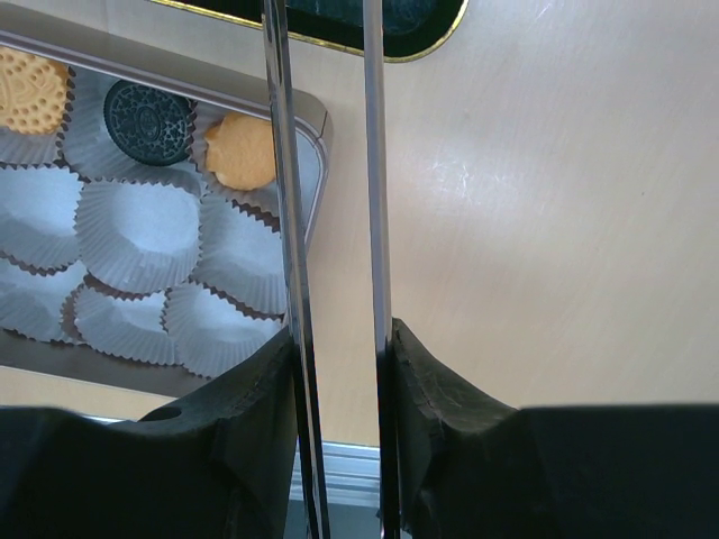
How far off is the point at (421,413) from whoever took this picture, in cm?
Roughly 7.2 cm from the viewpoint.
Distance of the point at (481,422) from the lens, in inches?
I'd estimate 2.6 in.
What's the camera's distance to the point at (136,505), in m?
I'd estimate 0.044 m.
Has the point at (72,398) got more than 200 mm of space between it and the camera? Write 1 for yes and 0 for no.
1
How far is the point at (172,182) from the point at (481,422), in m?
My estimate is 0.209 m.
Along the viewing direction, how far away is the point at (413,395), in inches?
Depth: 3.3 in.
